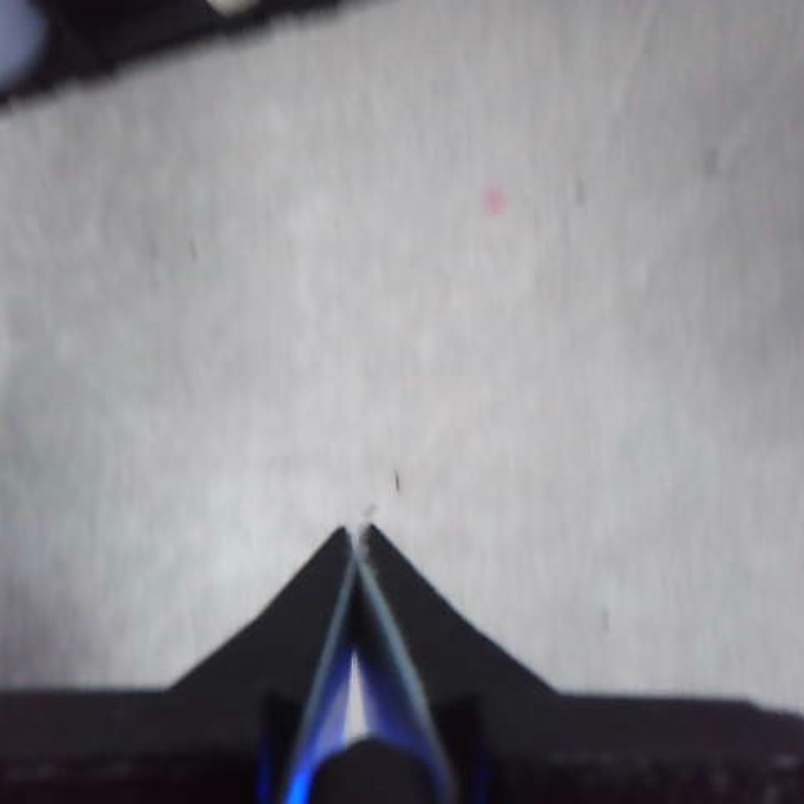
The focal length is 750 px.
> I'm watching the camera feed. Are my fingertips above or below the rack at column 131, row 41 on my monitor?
below
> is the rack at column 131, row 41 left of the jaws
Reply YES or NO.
YES
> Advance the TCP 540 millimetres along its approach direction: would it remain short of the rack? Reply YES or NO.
NO
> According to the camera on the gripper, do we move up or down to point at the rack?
up
